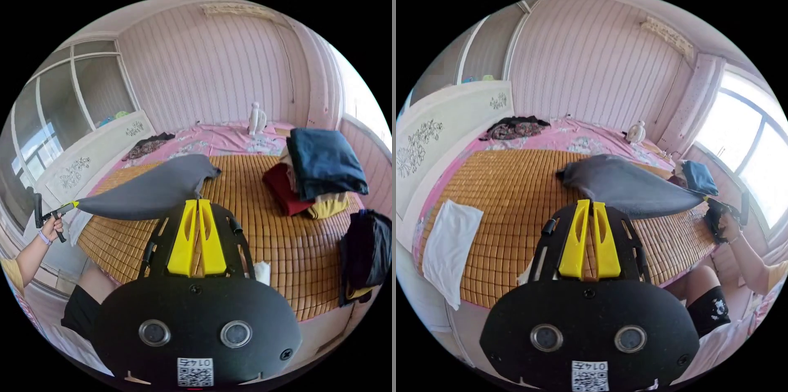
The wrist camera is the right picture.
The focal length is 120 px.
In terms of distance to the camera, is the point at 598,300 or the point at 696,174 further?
the point at 696,174

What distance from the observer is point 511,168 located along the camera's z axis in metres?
0.592

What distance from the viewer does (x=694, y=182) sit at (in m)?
0.676

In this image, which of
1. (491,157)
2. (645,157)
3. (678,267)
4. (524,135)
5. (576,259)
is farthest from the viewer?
(645,157)

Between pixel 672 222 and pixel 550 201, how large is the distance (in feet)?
2.250

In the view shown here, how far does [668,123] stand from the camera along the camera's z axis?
189.2cm

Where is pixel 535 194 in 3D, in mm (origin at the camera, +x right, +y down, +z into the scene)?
(-259, -7, 511)

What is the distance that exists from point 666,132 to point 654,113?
1.642ft

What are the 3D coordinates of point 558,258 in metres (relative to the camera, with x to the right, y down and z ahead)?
(-0.020, 0.038, 0.065)

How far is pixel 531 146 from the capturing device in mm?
820

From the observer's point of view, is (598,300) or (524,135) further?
(524,135)

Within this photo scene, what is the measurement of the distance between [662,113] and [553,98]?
1960 millimetres

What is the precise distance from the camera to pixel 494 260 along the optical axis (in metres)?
0.277

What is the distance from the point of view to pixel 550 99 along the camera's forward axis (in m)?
1.405

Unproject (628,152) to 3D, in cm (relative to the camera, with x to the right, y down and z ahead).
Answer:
(37.7, -45.9, 116.3)

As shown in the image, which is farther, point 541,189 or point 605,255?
point 541,189

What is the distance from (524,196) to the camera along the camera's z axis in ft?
1.610

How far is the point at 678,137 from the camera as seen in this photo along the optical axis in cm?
172.7

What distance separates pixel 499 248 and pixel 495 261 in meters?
0.049

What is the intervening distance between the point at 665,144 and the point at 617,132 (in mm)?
1166

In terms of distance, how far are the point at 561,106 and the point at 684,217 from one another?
2.116 metres

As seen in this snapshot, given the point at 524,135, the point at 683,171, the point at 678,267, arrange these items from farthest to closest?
the point at 524,135 > the point at 683,171 > the point at 678,267

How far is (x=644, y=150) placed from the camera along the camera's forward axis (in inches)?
54.93
